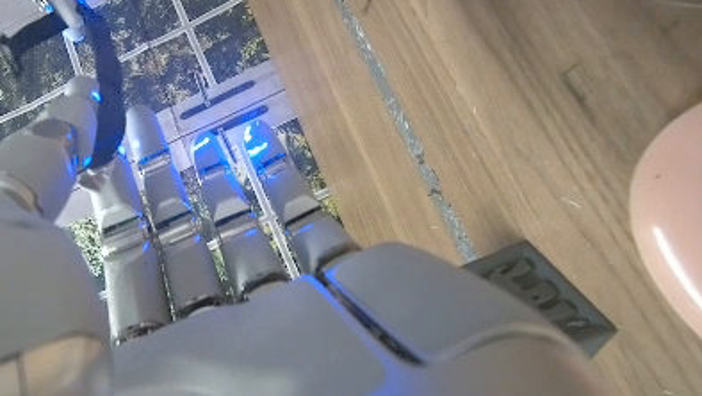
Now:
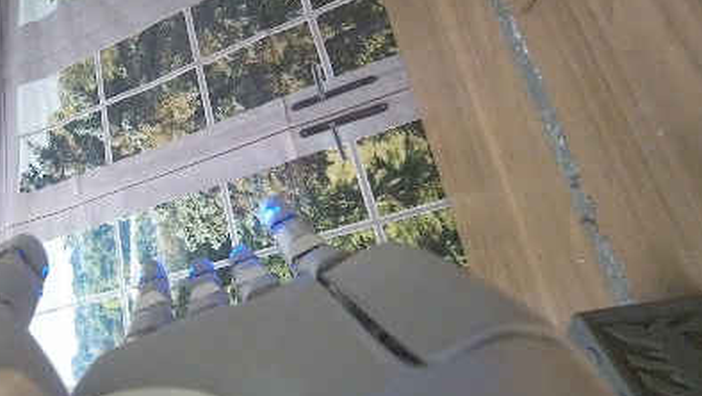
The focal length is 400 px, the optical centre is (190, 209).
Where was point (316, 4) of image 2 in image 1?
[192, 15]
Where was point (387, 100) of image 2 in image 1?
[266, 103]
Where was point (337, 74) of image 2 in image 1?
[219, 81]
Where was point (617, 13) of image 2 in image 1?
[430, 9]
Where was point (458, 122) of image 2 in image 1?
[327, 116]
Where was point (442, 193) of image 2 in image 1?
[323, 183]
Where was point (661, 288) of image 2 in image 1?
[493, 241]
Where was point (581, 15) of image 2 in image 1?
[405, 12]
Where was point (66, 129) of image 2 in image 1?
out of view
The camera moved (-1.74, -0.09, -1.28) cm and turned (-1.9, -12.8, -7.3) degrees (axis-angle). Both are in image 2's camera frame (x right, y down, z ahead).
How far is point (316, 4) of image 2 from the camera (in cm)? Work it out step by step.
In image 1: (192, 15)
Lens distortion: small, but non-square pixels can throw off triangulation
Depth ≈ 64.6 cm
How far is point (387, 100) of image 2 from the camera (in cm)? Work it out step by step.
In image 1: (266, 103)
Lens distortion: small, but non-square pixels can throw off triangulation
Depth ≈ 57.2 cm
